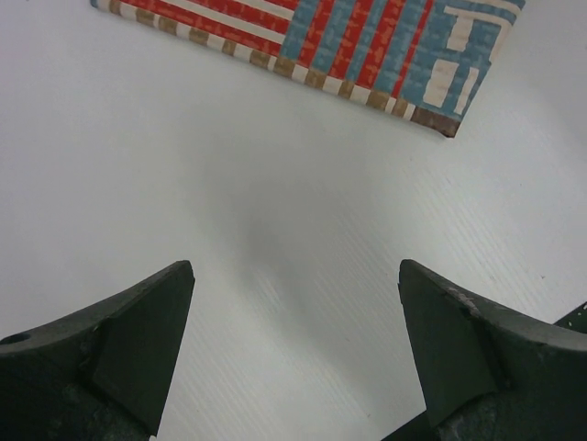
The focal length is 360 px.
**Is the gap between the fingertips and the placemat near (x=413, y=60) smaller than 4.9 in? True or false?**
false

